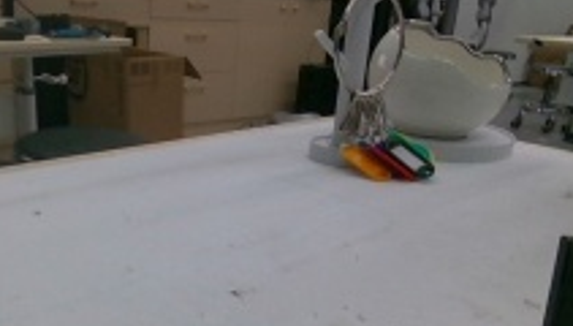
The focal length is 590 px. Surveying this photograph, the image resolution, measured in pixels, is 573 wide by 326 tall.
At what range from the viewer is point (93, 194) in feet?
1.324

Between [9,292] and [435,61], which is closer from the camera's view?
[9,292]

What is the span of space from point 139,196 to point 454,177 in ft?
0.901

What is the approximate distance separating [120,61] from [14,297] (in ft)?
6.579

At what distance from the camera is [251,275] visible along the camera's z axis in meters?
0.304

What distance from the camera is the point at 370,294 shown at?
298mm

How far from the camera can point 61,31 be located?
5.368 ft

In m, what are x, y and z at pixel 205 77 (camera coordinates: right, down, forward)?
(-0.434, -0.443, 3.111)

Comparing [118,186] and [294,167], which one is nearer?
[118,186]

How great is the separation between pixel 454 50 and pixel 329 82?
2677 millimetres

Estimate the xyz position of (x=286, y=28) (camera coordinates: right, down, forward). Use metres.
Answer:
(-0.016, -0.743, 3.425)

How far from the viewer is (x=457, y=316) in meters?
0.286

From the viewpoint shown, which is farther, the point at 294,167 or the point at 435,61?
the point at 435,61

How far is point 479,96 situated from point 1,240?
443mm

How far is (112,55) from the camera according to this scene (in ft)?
7.166

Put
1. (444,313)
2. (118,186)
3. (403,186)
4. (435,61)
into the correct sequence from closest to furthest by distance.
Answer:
(444,313), (118,186), (403,186), (435,61)

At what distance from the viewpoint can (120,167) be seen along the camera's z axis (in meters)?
0.474

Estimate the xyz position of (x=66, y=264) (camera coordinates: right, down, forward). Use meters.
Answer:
(-0.115, 0.053, 0.293)

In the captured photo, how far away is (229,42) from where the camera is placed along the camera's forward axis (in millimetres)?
3165

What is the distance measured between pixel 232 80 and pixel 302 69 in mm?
447

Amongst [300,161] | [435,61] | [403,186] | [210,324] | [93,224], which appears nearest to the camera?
[210,324]

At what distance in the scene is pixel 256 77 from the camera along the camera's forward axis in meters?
3.351

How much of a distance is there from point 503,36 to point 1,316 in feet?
14.211
